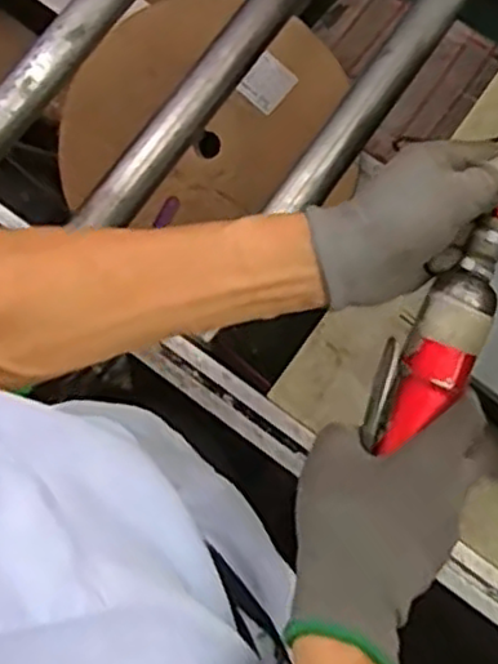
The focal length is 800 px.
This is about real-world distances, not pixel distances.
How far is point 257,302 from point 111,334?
8.0 cm

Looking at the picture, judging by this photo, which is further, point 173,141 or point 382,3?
point 382,3

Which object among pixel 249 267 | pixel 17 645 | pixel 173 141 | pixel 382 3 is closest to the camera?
pixel 17 645

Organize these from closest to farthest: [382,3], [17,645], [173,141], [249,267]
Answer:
[17,645], [249,267], [173,141], [382,3]

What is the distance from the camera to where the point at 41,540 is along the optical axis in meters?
0.334

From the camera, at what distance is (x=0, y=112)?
829 mm

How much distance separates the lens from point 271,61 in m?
0.979

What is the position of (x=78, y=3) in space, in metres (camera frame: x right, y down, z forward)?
(-0.182, -0.351, 0.837)

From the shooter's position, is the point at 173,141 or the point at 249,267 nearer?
the point at 249,267

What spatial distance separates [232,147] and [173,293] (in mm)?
620

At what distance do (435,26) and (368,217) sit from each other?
0.491 meters

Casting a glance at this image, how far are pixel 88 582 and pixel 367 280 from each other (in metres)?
0.204

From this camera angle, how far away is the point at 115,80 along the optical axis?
1050 mm

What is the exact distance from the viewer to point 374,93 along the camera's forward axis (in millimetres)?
811

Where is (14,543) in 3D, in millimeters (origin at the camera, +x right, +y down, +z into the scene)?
(-84, 75, 319)

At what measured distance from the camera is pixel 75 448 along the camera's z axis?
1.405 ft

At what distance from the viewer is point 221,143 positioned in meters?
1.015

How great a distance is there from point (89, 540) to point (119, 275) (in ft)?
0.437

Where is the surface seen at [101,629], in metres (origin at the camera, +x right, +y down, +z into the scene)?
(-0.054, 0.111, 0.335)

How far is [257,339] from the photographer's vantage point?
1.464m

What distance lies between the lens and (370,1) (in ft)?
4.019

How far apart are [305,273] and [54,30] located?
53.2 centimetres

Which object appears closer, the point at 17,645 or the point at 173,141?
the point at 17,645
